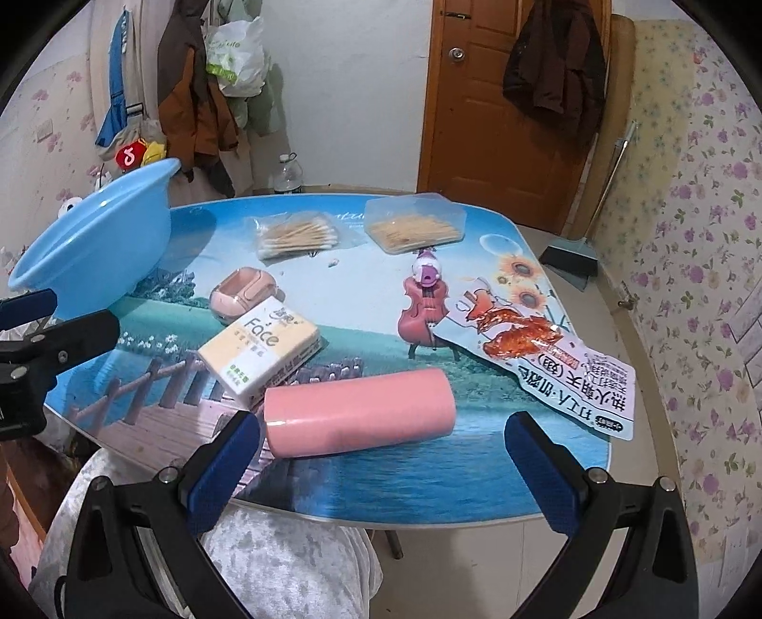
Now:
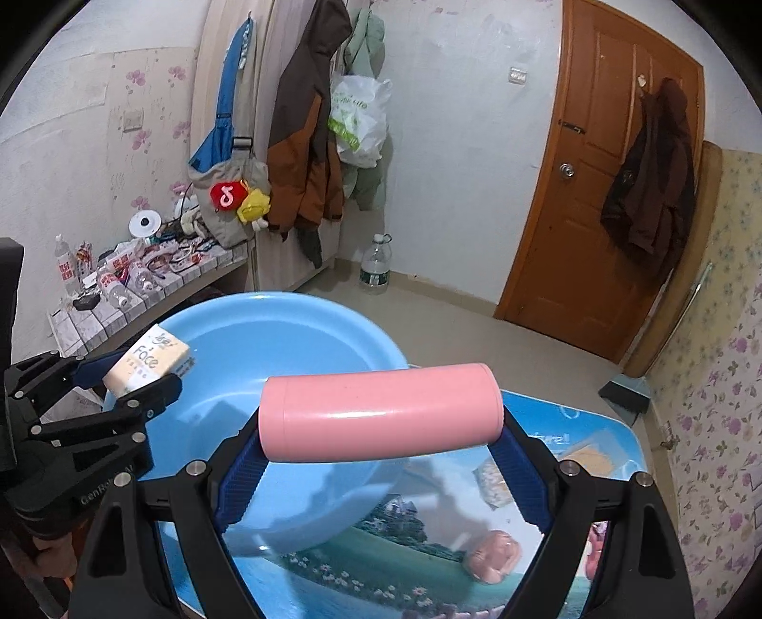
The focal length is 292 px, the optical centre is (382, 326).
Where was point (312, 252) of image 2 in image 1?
[223, 186]
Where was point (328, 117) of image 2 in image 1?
[205, 64]
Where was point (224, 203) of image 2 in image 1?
[128, 162]
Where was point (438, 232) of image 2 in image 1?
[341, 138]
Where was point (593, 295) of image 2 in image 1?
[514, 168]
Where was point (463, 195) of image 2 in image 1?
[356, 99]
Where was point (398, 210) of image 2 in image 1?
[299, 129]
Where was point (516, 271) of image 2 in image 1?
[426, 157]
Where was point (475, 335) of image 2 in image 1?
hidden
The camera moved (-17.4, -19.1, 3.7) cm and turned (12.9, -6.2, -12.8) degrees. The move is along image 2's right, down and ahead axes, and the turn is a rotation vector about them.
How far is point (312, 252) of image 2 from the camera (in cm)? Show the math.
Same point in image 1: (223, 186)
Lens distortion: too large to triangulate
Depth ≈ 132.6 cm
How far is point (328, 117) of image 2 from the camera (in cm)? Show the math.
Same point in image 1: (205, 64)
Lens distortion: too large to triangulate
Depth ≈ 79.7 cm
